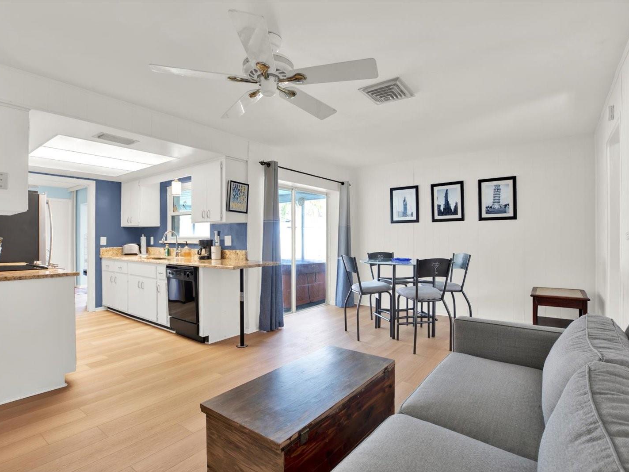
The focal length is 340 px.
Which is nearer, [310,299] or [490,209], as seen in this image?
[490,209]

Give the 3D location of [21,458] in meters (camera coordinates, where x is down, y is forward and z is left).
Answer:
(1.20, 1.83, 1.58)

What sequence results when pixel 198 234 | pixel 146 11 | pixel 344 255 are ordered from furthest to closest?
pixel 198 234
pixel 344 255
pixel 146 11

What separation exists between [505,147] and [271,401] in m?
4.48

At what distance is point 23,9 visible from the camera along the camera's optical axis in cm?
185

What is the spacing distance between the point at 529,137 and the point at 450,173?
1.06 metres

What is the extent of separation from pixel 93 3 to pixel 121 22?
0.16 metres

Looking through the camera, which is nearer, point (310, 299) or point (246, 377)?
point (246, 377)

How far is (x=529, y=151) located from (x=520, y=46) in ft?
8.52

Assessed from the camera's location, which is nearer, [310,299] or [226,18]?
[226,18]

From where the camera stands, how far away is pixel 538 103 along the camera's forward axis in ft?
10.2

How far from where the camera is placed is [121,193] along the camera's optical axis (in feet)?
18.8

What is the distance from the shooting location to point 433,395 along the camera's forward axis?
60.1 inches

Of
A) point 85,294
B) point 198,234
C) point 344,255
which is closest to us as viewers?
point 344,255

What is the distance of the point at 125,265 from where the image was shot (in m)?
4.87

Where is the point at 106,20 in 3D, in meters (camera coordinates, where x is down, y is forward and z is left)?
(-1.23, 1.94, 1.19)

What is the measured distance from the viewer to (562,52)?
2.25 metres

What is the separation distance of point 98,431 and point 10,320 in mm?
1122

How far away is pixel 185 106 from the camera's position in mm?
3155

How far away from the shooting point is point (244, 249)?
427 centimetres

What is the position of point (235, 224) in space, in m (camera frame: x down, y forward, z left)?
(-0.15, 4.38, 1.02)

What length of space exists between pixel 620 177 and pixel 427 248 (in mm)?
2813

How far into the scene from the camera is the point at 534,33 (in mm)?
2040
